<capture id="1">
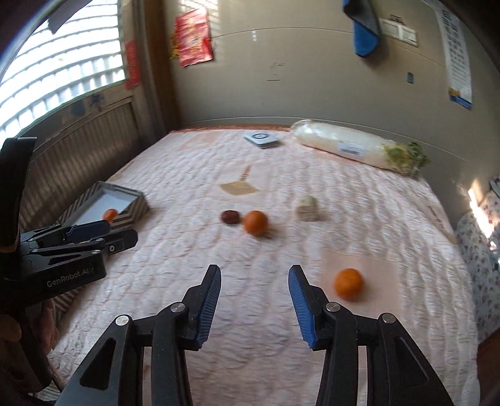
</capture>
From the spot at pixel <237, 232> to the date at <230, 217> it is 0.02 m.
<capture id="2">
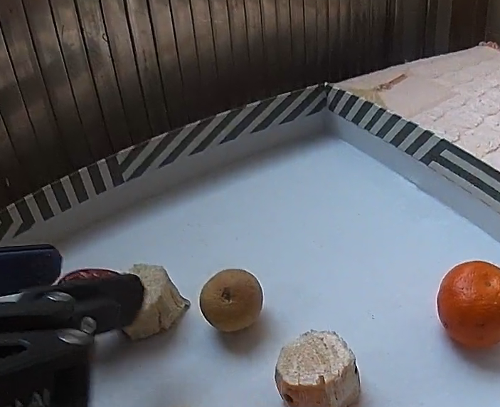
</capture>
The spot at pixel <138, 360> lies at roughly 0.17 m from the camera.
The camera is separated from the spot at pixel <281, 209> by 0.24 m.
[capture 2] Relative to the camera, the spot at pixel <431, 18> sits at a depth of 0.65 m.
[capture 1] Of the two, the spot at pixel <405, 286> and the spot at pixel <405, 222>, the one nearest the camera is the spot at pixel <405, 286>.
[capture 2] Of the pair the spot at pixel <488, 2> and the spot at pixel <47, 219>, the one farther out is the spot at pixel <488, 2>.
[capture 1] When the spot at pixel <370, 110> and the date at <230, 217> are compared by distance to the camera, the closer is the date at <230, 217>.
